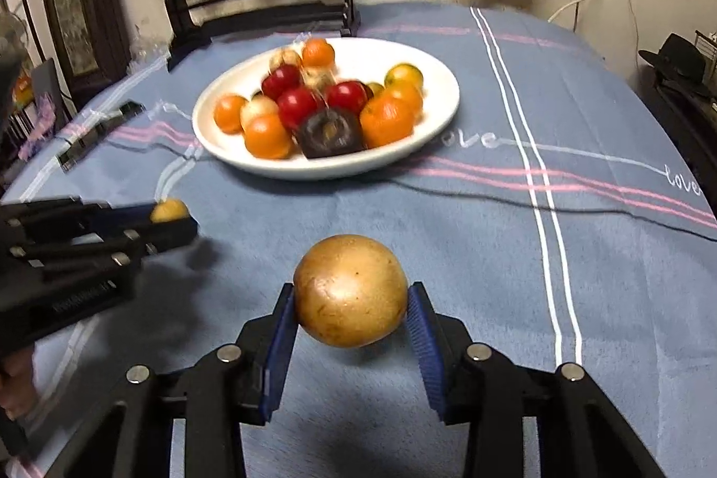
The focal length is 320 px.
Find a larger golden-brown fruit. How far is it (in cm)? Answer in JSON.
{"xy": [349, 283], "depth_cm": 11.1}
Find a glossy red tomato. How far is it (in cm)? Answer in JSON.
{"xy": [285, 77], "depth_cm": 26.5}
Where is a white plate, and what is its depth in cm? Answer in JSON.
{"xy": [366, 60], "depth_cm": 36.0}
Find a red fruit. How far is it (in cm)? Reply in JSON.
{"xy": [349, 96], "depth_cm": 23.5}
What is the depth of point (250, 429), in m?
0.13
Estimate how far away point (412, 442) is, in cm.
11.9
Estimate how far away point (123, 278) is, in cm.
10.1
